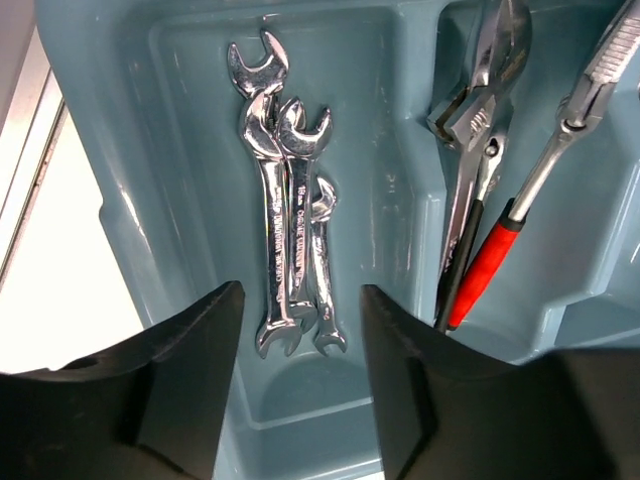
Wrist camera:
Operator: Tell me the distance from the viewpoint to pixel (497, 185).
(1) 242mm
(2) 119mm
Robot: (1)
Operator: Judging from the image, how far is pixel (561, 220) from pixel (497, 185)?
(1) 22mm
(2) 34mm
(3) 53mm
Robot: (3)
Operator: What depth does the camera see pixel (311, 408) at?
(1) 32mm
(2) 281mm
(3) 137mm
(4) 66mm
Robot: (2)
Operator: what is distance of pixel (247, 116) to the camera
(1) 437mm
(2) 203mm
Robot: (2)
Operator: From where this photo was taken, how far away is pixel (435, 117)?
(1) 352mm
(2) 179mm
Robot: (2)
